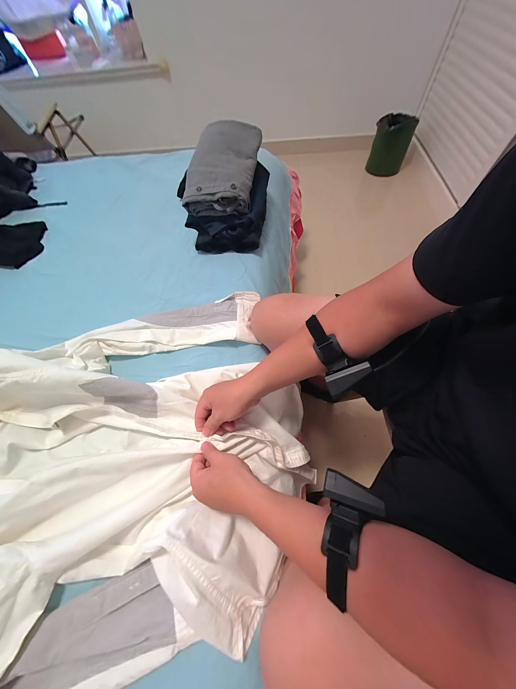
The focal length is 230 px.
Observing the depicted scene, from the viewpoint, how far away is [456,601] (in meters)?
0.190

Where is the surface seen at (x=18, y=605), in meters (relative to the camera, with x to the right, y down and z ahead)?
(-0.314, 0.343, 0.297)

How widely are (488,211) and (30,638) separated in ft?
2.366

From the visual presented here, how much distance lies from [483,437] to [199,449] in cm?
39.6

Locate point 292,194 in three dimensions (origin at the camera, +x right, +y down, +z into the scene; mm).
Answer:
(154, -676, 1016)

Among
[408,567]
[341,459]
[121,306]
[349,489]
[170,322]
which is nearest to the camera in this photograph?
[408,567]

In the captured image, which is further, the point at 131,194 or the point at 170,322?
the point at 131,194

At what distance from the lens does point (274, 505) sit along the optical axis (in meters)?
0.279

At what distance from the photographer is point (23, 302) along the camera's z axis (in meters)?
0.605

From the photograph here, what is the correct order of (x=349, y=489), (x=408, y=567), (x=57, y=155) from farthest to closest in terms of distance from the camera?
(x=57, y=155), (x=349, y=489), (x=408, y=567)

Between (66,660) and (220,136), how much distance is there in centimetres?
98.7

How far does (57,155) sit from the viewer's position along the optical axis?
1.506m

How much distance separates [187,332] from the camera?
510 millimetres

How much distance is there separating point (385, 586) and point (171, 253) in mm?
756

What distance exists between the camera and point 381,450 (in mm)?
805

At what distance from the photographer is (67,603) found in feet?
1.040

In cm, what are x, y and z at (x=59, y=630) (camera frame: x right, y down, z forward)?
(-26.8, 38.5, 30.5)

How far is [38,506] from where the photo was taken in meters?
0.344

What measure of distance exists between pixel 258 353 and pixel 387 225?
1708mm

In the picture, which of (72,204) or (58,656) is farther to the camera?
(72,204)

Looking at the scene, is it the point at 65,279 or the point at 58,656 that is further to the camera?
the point at 65,279

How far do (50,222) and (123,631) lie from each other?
1082mm

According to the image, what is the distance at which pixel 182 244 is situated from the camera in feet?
2.173
